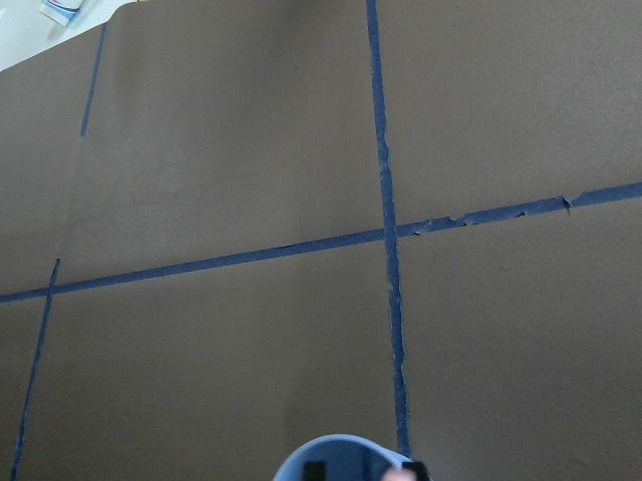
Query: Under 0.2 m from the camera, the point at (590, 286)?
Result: no
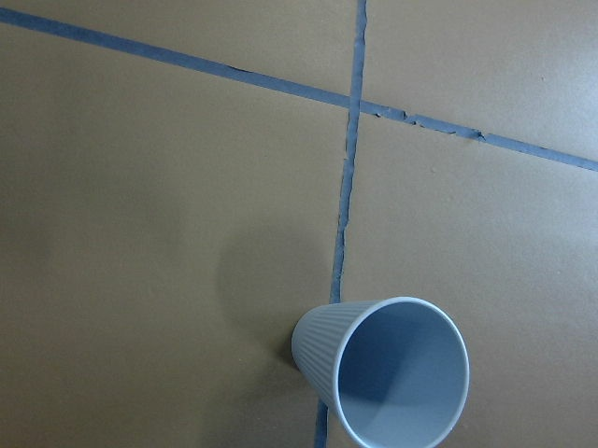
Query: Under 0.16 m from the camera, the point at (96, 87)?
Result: no
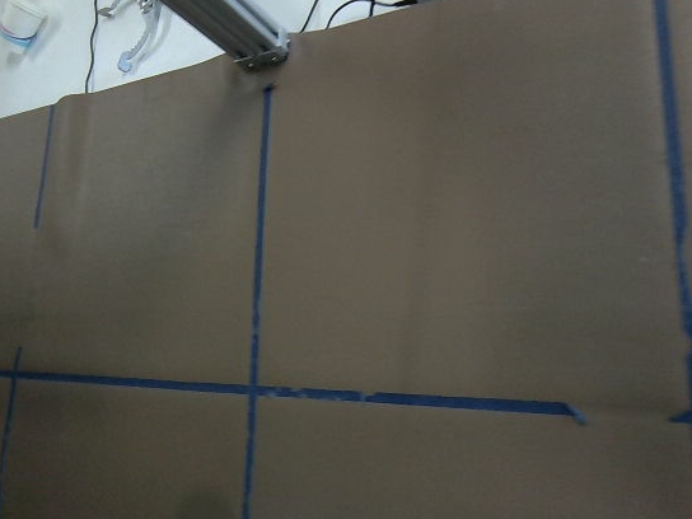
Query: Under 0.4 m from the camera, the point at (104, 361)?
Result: no
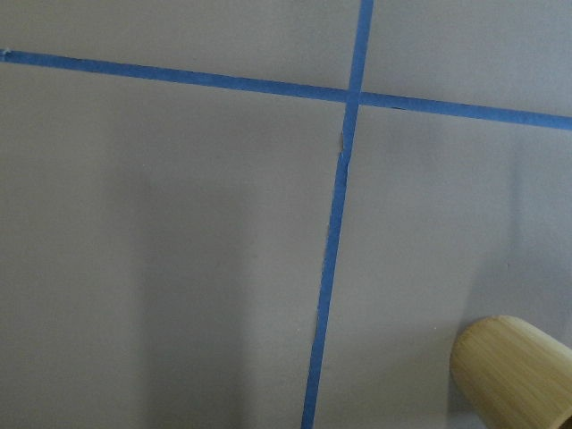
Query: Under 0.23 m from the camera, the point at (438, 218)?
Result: no
